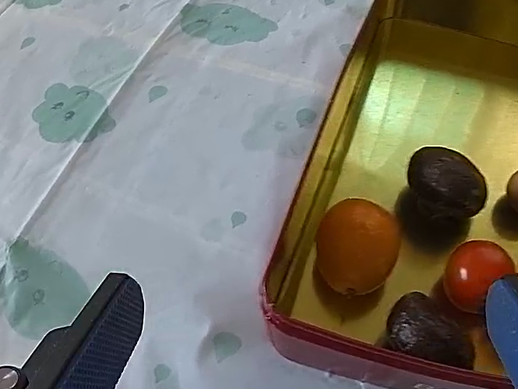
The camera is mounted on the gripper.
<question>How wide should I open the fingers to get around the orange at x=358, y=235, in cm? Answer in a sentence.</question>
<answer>Side to side, the width of the orange at x=358, y=235 is about 3 cm.</answer>
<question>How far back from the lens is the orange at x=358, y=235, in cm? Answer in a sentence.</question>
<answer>The range from the camera to the orange at x=358, y=235 is 19 cm.</answer>
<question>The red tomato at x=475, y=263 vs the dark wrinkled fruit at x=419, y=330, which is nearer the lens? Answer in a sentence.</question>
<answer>Measured from the camera, the closer of the red tomato at x=475, y=263 and the dark wrinkled fruit at x=419, y=330 is the dark wrinkled fruit.</answer>
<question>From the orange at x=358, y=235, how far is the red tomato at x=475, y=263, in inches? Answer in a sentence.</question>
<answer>Measured point to point, the orange at x=358, y=235 and the red tomato at x=475, y=263 are 2 in apart.</answer>
